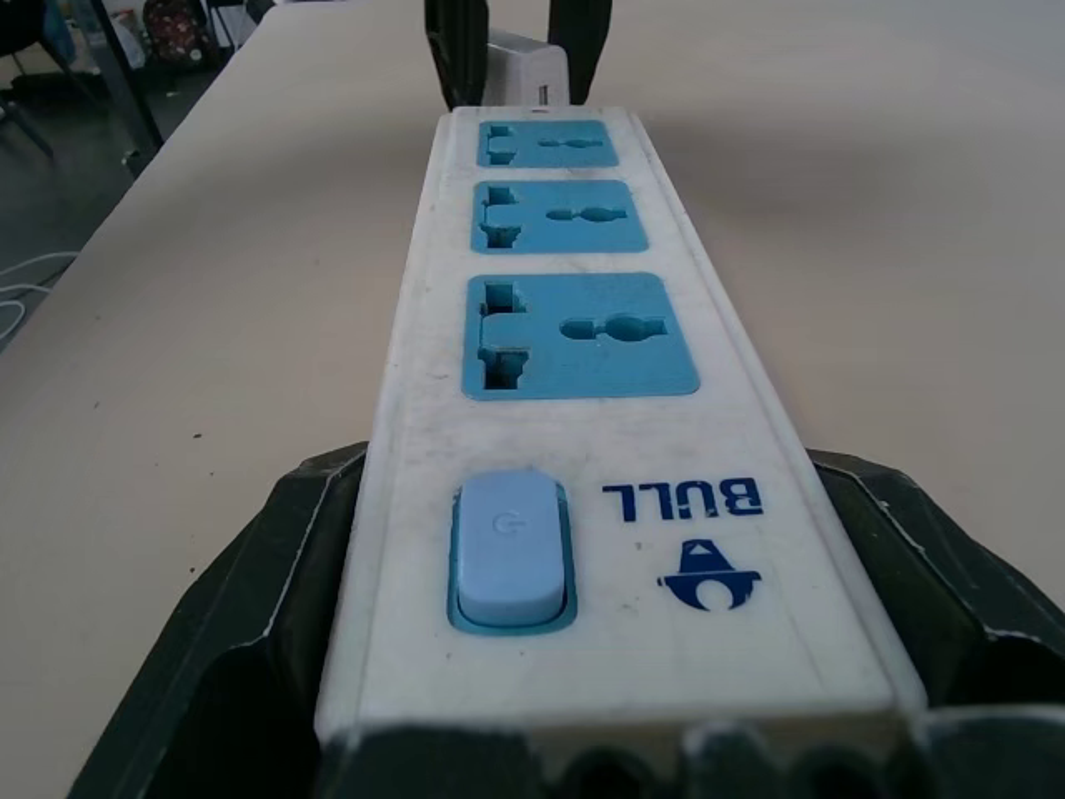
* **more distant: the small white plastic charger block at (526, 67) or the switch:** The small white plastic charger block
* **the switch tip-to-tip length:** 1.6 cm
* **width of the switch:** 1.1 cm
